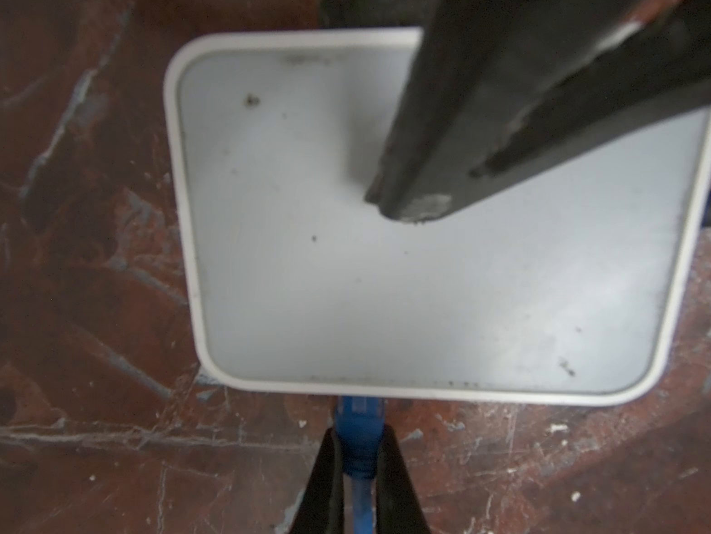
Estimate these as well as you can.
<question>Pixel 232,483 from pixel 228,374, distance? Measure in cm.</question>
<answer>Measured point to point, pixel 232,483 and pixel 228,374 are 6.0 centimeters apart.</answer>
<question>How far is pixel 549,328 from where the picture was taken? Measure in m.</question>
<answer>The distance between the lens and pixel 549,328 is 0.068 meters.</answer>
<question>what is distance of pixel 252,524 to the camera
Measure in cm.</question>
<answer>Pixel 252,524 sits 11.2 centimeters from the camera.</answer>
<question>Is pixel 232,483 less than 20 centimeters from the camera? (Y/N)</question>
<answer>Y</answer>
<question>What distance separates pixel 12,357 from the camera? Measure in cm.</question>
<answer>The depth of pixel 12,357 is 10.5 centimeters.</answer>
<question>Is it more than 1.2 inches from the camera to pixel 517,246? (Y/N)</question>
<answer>Y</answer>
